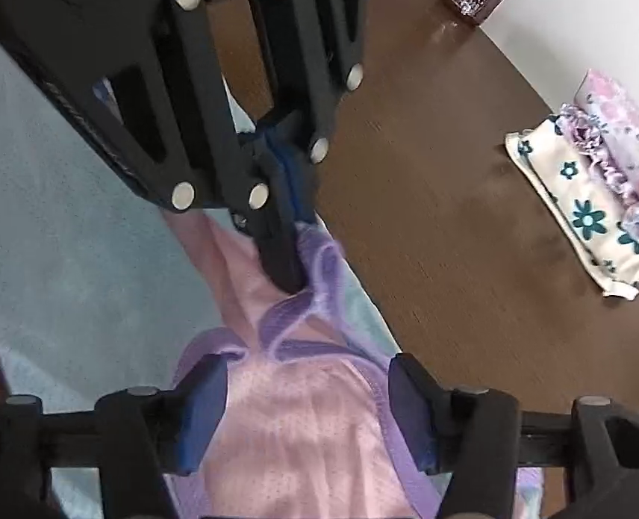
The point at (x=22, y=156) appears at a camera distance of 193 mm.
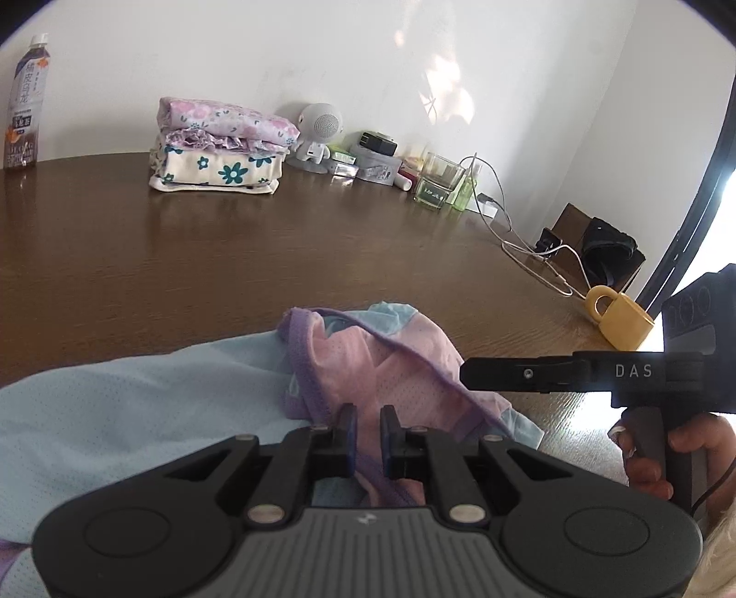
The point at (x=654, y=422) appears at a camera distance of 147 mm.
